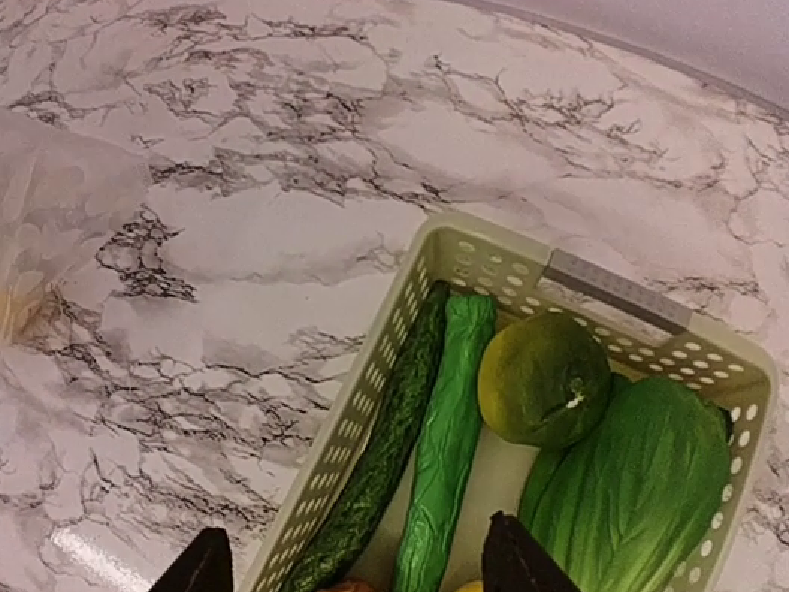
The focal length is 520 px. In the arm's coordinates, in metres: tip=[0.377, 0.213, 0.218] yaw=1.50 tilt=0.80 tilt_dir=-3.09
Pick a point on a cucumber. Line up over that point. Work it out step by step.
Cucumber: pixel (453, 420)
Going straight down, the gripper lands at: (391, 496)
Offset right in the image ≈ 0.034 m
Offset up in the image ≈ 0.041 m
Image right, in the arm's axes = (cos(yaw), sin(yaw)) = (cos(1.50), sin(1.50)) = (0.071, 0.997)
Image up, in the arm's axes = (-sin(yaw), cos(yaw)) = (-0.997, 0.071)
Move = offset right × image right + offset up × image up = 0.034 × (0.071, 0.997) + 0.041 × (-0.997, 0.071) = (-0.038, 0.037) m
New position = tip + move = (0.377, 0.213) + (-0.038, 0.037) = (0.339, 0.250) m
Distance to move = √((-0.038)² + 0.037²) = 0.053 m
Lined up before the move (within 0.02 m)? 0.053 ≥ 0.02, so no
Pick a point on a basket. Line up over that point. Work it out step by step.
Basket: pixel (649, 335)
Going straight down, the gripper lands at: (391, 496)
Offset right in the image ≈ 0.141 m
Offset up in the image ≈ 0.073 m
Image right, in the arm's axes = (cos(yaw), sin(yaw)) = (cos(1.50), sin(1.50)) = (0.071, 0.997)
Image up, in the arm's axes = (-sin(yaw), cos(yaw)) = (-0.997, 0.071)
Move = offset right × image right + offset up × image up = 0.141 × (0.071, 0.997) + 0.073 × (-0.997, 0.071) = (-0.063, 0.146) m
New position = tip + move = (0.377, 0.213) + (-0.063, 0.146) = (0.314, 0.359) m
Distance to move = √((-0.063)² + 0.146²) = 0.159 m
Lined up before the move (within 0.02 m)? 0.159 ≥ 0.02, so no
